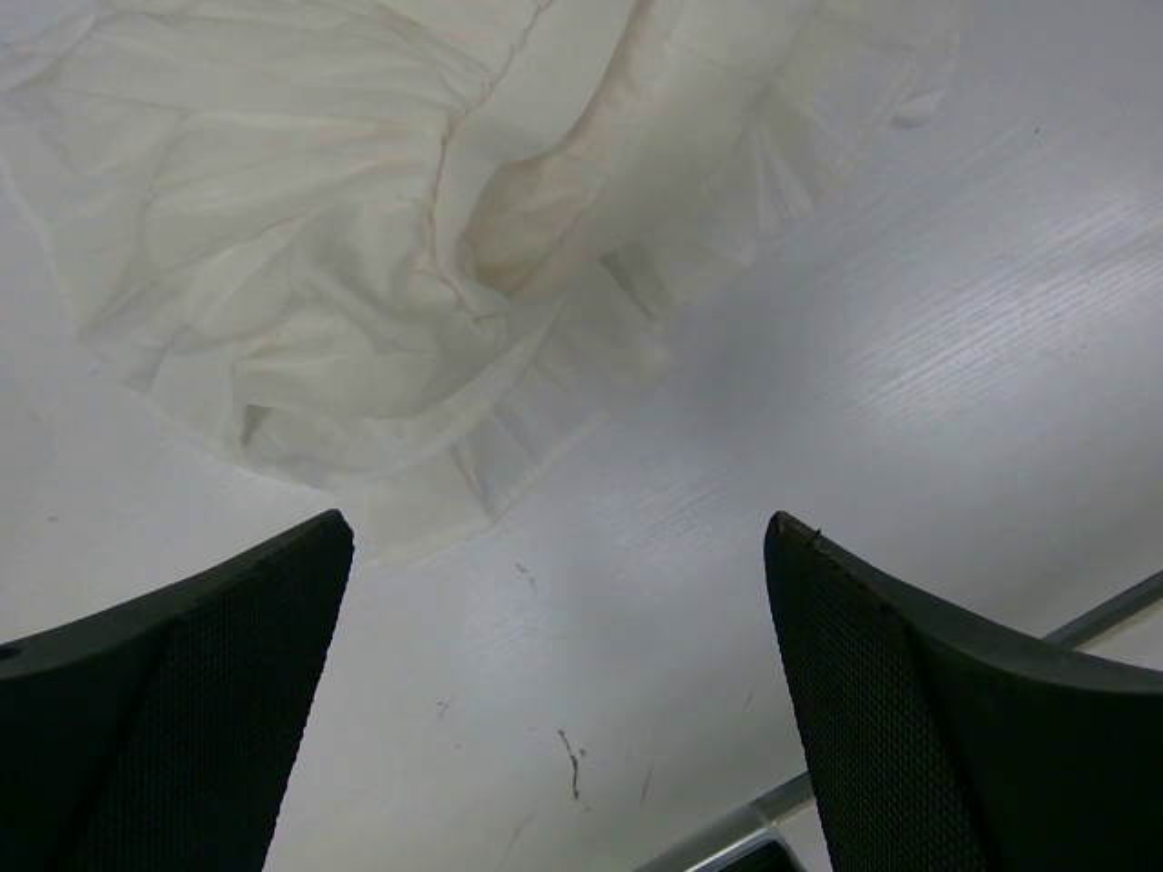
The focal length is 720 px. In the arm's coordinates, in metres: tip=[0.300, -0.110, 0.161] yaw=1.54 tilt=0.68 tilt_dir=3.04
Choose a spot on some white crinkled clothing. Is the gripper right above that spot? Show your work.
White crinkled clothing: at (382, 240)
Going straight down, the gripper lands at: (547, 408)
Offset right in the image ≈ -0.064 m
Offset up in the image ≈ 0.066 m
Image right, in the arm's axes = (cos(yaw), sin(yaw)) = (cos(1.54), sin(1.54)) = (0.031, 1.000)
Image up, in the arm's axes = (-sin(yaw), cos(yaw)) = (-1.000, 0.031)
Move = offset right × image right + offset up × image up = -0.064 × (0.031, 1.000) + 0.066 × (-1.000, 0.031) = (-0.068, -0.062) m
Target = tip + move = (0.300, -0.110) + (-0.068, -0.062) = (0.232, -0.172) m
Length of the move = √((-0.068)² + (-0.062)²) = 0.092 m
Lined up (within 0.02 m)? 0.092 ≥ 0.02, so no
